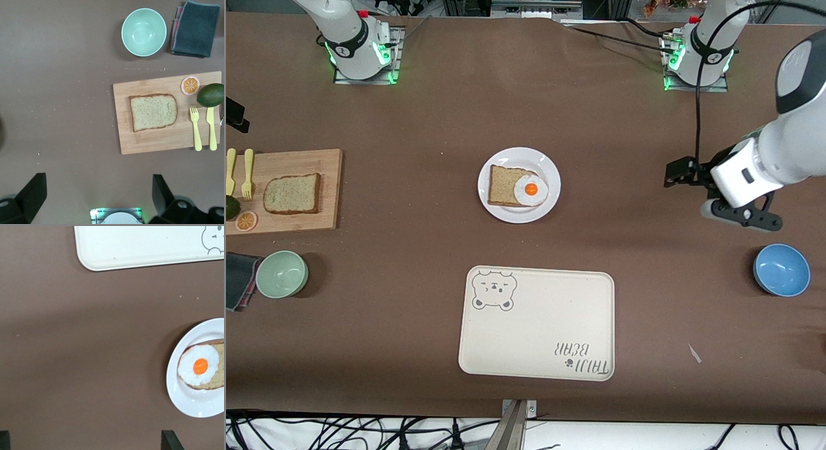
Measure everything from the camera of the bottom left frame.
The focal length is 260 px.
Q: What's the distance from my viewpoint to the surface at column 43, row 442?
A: 19.7 inches.
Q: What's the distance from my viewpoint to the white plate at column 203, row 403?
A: 22.7 inches.
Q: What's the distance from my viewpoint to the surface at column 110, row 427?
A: 21.3 inches.
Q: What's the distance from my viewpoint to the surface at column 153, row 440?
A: 23.1 inches.
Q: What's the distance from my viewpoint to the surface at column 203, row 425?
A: 24.5 inches.
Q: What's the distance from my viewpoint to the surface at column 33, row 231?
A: 16.1 inches.
